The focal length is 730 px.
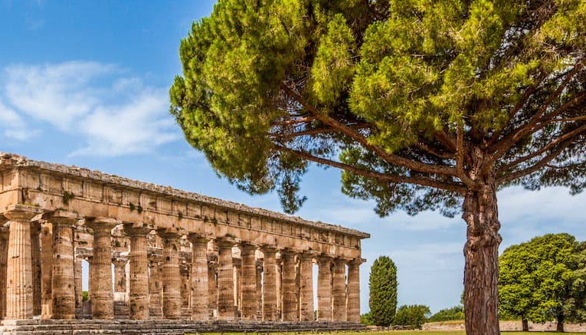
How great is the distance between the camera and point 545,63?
16920 mm

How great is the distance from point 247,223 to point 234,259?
10.6 meters

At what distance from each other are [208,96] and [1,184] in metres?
14.6

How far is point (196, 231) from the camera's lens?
38.8 meters

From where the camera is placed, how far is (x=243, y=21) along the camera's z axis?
1787 centimetres

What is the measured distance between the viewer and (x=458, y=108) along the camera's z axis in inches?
667

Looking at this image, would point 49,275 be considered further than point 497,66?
Yes

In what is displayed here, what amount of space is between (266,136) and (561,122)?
28.4ft

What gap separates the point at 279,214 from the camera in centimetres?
4666

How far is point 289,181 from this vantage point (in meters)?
23.2

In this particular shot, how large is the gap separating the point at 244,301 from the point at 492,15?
99.8 feet

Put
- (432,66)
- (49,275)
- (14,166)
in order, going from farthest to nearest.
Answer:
1. (49,275)
2. (14,166)
3. (432,66)

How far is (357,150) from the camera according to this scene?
2401 centimetres

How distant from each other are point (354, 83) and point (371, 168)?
7.38 metres

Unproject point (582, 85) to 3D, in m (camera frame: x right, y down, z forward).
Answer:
(7.98, -2.28, 20.86)

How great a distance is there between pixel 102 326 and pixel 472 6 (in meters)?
21.9

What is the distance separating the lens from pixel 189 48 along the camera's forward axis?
20.8 meters

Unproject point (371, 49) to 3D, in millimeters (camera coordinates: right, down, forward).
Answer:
(1856, -2798, 17385)

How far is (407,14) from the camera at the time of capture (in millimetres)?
17107

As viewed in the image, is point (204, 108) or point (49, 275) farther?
point (49, 275)

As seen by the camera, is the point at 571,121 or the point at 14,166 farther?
the point at 14,166

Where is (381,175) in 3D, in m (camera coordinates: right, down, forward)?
(2.52, 0.21, 21.10)

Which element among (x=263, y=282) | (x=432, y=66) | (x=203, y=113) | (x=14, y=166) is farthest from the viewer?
(x=263, y=282)
